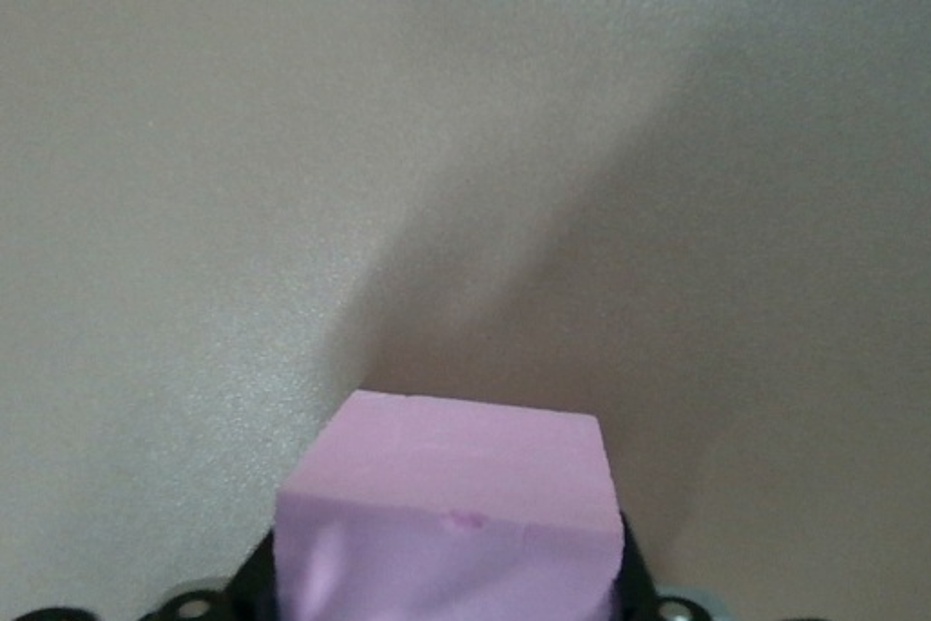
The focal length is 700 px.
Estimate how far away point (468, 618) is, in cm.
12.5
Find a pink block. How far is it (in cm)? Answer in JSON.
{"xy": [450, 529], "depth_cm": 12.2}
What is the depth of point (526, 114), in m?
0.166
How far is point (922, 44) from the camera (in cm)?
15.9
